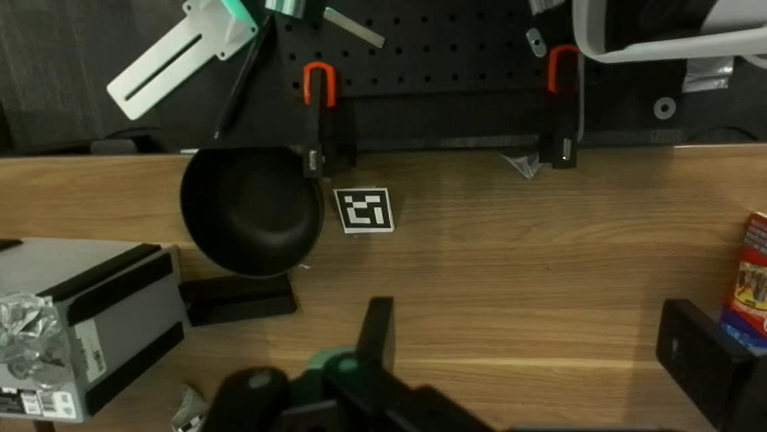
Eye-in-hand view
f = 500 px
Operator: Suppose a fan blew on the black pan seen at (249,216) from the side that faces away from the centre of the picture. Which way would it get pushed, right or left?
Robot: right
Operator: What sign is the black pan seen at (249,216)'s horizontal offset from centre if leftward counts as positive, positive or negative?
Robot: positive
